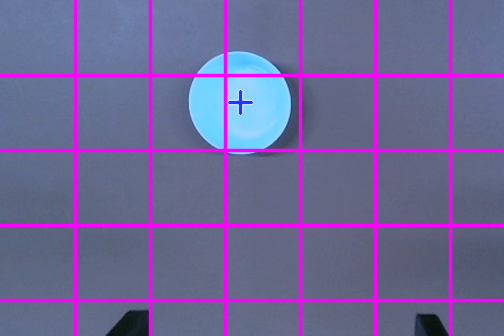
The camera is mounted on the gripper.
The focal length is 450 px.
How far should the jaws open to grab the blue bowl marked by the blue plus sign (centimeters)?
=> About 12 cm.
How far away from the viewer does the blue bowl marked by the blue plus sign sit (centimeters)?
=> Looks like 56 cm.
